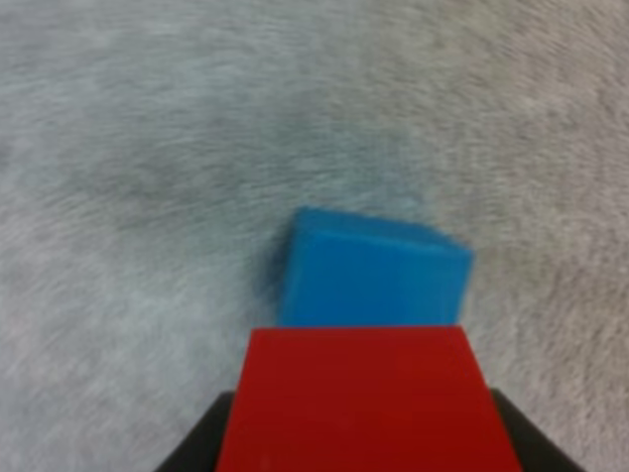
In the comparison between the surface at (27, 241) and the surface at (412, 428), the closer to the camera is the surface at (412, 428).
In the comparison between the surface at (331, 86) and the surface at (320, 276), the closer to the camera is the surface at (320, 276).
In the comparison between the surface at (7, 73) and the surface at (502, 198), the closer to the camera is the surface at (7, 73).
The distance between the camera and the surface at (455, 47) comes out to 173 mm.
